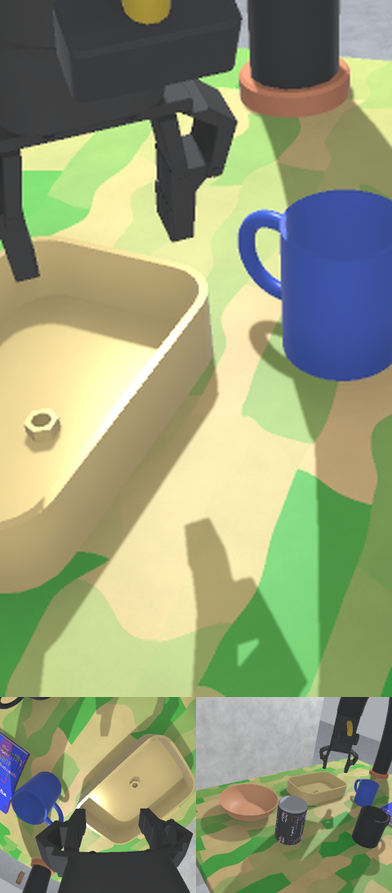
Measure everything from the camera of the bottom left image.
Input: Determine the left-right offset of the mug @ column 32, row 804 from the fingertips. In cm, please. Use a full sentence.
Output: Measured left/right from the fingertips, the mug @ column 32, row 804 sits 14.9 cm left.
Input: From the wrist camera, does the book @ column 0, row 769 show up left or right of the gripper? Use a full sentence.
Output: To bring the tool in line with the book @ column 0, row 769, nudge it left.
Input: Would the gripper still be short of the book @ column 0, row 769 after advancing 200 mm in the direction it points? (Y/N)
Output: N
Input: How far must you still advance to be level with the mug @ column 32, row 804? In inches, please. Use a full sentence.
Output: The along-axis distance from the fingertips to the mug @ column 32, row 804 works out to 3.2 in.
